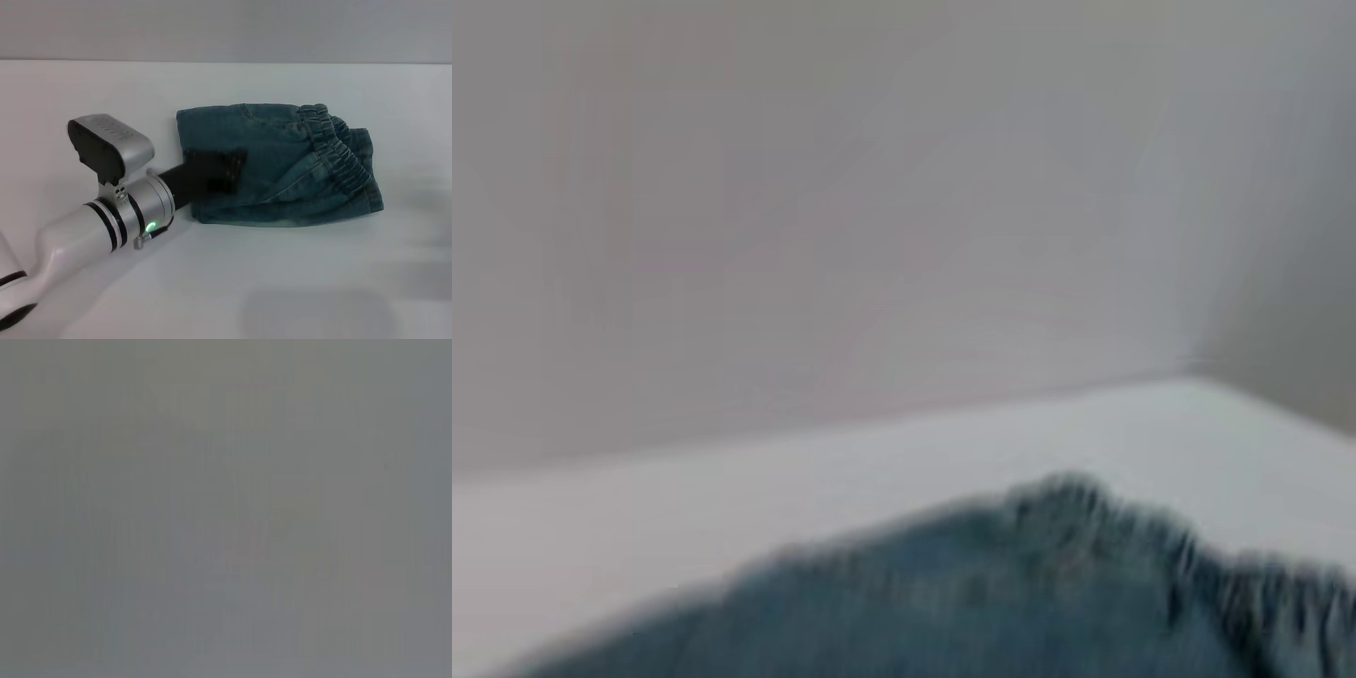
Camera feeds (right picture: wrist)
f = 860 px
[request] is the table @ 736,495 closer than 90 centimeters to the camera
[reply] Yes.
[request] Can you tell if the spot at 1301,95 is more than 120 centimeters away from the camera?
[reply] No.
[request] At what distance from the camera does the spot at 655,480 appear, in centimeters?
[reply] 43 centimeters.
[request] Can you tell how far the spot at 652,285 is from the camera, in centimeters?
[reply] 40 centimeters.
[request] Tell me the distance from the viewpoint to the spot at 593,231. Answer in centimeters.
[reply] 37 centimeters.
